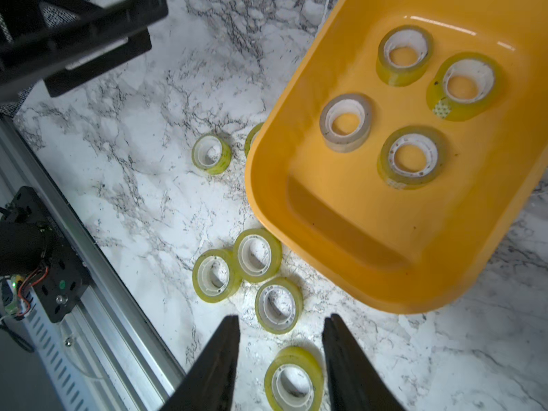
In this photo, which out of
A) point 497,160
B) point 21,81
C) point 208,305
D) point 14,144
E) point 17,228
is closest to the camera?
point 21,81

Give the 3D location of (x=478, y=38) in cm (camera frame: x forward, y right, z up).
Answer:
(19.1, 17.8, 13.6)

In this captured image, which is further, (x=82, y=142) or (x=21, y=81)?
(x=82, y=142)

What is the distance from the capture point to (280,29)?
0.892ft

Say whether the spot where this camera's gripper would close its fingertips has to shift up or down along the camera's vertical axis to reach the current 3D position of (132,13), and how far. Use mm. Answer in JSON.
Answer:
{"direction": "up", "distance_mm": 122}

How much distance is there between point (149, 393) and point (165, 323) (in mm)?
67

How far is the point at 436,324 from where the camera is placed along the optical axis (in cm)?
18.2

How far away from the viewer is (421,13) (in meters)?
0.205

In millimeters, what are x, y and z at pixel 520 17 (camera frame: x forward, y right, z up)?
(161, 183, 130)

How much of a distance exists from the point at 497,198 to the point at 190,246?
0.272 metres

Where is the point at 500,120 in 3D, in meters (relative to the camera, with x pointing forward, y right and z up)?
(0.182, 0.187, 0.065)

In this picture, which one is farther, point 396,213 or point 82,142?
point 82,142

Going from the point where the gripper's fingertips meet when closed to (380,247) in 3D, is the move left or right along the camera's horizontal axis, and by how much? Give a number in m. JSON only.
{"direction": "right", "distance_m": 0.090}

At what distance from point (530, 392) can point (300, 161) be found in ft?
0.784

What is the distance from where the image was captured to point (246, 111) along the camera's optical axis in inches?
10.59

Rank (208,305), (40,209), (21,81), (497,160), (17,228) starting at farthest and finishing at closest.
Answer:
(40,209)
(17,228)
(208,305)
(497,160)
(21,81)

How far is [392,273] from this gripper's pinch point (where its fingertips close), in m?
0.137

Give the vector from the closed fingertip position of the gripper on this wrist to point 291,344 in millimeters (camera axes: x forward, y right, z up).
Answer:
(121, 13, -72)

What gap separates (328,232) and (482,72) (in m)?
0.176

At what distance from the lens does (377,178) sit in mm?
210

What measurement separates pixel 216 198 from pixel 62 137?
11.62 inches

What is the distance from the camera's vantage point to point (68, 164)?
0.353 metres

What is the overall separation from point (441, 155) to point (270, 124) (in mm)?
141

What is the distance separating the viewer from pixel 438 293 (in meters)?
0.133

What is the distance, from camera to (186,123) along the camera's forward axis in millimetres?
294

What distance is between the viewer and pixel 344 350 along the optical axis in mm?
74

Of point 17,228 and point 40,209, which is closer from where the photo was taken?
point 17,228
